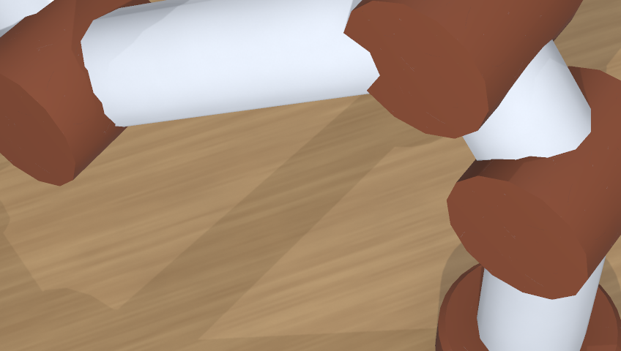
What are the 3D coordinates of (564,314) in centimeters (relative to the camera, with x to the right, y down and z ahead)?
(14.0, 7.7, 87.9)

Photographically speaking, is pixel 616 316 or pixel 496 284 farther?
pixel 616 316

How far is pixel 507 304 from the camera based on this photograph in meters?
0.883

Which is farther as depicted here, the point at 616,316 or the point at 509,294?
the point at 616,316

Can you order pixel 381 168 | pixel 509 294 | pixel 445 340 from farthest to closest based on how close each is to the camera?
pixel 381 168 → pixel 445 340 → pixel 509 294

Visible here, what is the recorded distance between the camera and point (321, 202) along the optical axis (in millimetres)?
1043

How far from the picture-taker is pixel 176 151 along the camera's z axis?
3.506ft

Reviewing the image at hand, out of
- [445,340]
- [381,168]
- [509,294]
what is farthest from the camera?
[381,168]

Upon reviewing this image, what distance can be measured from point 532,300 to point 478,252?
0.164 ft

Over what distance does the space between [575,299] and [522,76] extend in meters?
0.155

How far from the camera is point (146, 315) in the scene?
0.988 meters

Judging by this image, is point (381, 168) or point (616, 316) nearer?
point (616, 316)

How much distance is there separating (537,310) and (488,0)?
0.671 feet

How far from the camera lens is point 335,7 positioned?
2.581 ft

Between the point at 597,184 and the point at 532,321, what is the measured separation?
0.398 ft

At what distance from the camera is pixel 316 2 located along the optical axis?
792 mm

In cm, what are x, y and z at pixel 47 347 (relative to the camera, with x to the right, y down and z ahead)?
(-16.0, 10.5, 97.4)

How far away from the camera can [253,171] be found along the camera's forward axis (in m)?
1.058

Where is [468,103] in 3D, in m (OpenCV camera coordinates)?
(0.075, -0.034, 0.760)

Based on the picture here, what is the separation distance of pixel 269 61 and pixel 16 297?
0.286 m

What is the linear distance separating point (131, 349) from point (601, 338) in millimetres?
282

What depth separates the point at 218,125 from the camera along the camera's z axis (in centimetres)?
108.3

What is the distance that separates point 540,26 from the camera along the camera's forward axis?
0.770 m
